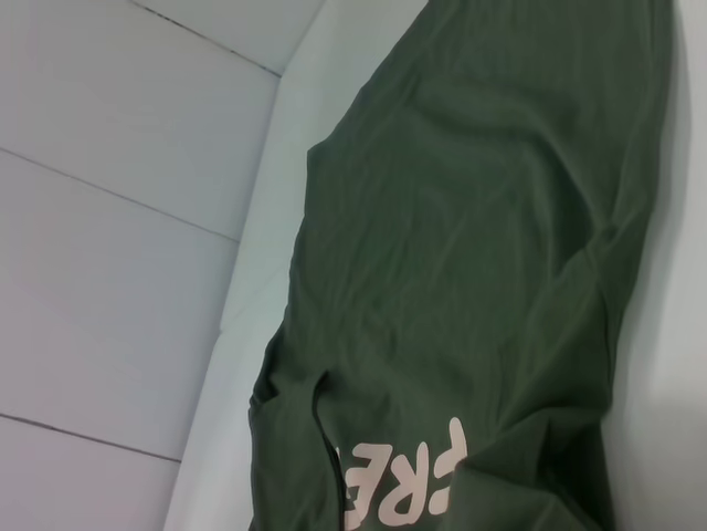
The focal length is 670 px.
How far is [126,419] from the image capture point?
0.98m

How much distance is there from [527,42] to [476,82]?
0.06m

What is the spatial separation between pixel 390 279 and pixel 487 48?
0.19m

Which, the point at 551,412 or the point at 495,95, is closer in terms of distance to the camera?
the point at 551,412

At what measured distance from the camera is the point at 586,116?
36.4 cm

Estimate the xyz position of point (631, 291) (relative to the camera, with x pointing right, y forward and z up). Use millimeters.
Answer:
(116, 288, -10)

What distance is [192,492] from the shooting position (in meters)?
0.85

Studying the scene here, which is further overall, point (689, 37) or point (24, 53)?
point (24, 53)

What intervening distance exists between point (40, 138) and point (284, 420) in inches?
29.84

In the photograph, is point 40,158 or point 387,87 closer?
point 387,87

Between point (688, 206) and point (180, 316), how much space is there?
0.91 metres

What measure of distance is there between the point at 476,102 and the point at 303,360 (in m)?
0.28

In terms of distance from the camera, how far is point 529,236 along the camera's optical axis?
0.37m

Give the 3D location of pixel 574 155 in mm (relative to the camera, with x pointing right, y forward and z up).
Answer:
(114, 356, 60)

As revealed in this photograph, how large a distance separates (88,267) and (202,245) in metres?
0.19

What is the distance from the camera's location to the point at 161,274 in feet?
3.59

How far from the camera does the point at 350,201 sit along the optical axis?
679 mm

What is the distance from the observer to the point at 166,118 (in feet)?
3.94

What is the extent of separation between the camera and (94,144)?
1.12 metres

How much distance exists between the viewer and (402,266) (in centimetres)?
51.1

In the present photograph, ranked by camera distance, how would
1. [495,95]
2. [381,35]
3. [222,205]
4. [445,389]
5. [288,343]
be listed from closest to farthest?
[445,389] → [495,95] → [288,343] → [381,35] → [222,205]

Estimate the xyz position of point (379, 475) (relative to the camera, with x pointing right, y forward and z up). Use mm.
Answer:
(12, 414, -127)

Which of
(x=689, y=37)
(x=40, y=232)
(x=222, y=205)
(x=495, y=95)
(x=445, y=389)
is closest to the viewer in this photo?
(x=689, y=37)
